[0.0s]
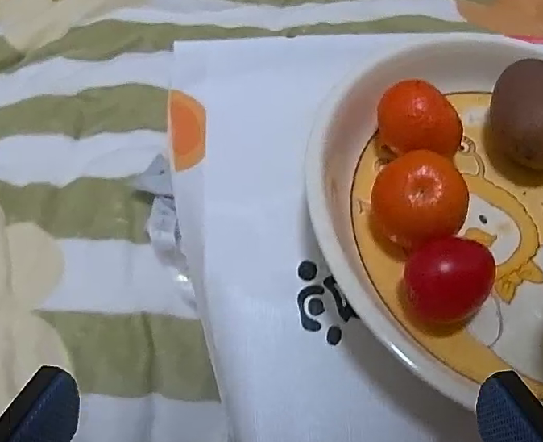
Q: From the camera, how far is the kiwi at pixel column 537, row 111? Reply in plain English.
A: From where the picture was taken, the kiwi at pixel column 537, row 111 is about 192 millimeters away.
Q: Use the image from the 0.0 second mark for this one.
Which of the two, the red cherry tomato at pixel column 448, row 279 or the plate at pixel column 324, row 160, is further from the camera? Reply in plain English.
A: Depth comparison of the red cherry tomato at pixel column 448, row 279 and the plate at pixel column 324, row 160: the farther is the plate.
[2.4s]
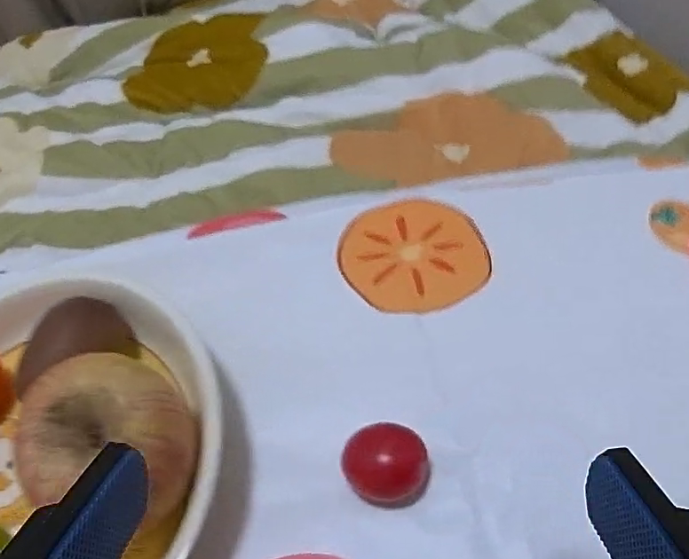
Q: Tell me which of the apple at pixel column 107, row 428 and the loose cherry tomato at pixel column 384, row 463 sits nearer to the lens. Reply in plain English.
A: Measured from the camera, the closer of the apple at pixel column 107, row 428 and the loose cherry tomato at pixel column 384, row 463 is the apple.
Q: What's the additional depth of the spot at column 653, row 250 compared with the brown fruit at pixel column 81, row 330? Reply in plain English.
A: Along the depth axis, the spot at column 653, row 250 lies beyond the brown fruit at pixel column 81, row 330 by 51 millimeters.
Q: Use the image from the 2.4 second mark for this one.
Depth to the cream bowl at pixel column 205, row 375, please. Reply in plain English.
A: From the lens, the cream bowl at pixel column 205, row 375 is about 215 millimeters away.
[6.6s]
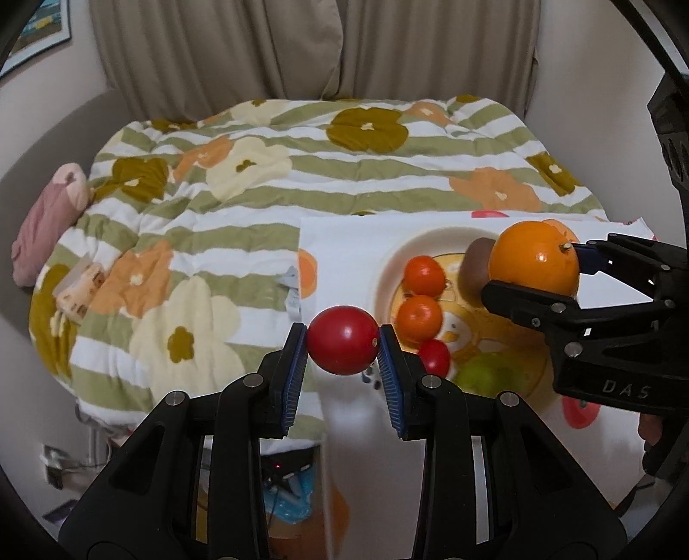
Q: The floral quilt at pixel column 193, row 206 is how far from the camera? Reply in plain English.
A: The depth of the floral quilt at pixel column 193, row 206 is 617 millimeters.
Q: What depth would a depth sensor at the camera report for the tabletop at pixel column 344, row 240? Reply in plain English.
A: The tabletop at pixel column 344, row 240 lies at roughly 283 millimeters from the camera.
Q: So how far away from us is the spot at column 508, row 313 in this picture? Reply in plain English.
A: The z-distance from the camera to the spot at column 508, row 313 is 112 millimeters.
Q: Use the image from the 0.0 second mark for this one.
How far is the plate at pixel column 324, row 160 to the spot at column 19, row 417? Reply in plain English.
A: The vector from the plate at pixel column 324, row 160 to the spot at column 19, row 417 has a length of 135 millimeters.
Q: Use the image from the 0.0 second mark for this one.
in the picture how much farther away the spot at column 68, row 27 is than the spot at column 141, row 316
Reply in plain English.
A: From the camera, the spot at column 68, row 27 is more distant than the spot at column 141, row 316 by 194 millimeters.
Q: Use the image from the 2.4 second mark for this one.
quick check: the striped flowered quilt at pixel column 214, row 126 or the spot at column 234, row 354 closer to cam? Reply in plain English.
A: The striped flowered quilt at pixel column 214, row 126 and the spot at column 234, row 354 differ in depth, and the closer of them is the spot at column 234, row 354.
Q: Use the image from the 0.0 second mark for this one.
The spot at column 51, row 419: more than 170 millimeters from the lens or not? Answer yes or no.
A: No
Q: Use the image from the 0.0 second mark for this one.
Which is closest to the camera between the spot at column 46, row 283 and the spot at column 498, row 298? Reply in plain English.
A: Measured from the camera, the closer of the spot at column 46, row 283 and the spot at column 498, row 298 is the spot at column 498, row 298.
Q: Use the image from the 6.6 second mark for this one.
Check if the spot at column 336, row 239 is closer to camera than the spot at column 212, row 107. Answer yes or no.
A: Yes
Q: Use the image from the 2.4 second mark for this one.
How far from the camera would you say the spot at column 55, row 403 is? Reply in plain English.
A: Looking through the camera, the spot at column 55, row 403 is about 170 millimeters away.
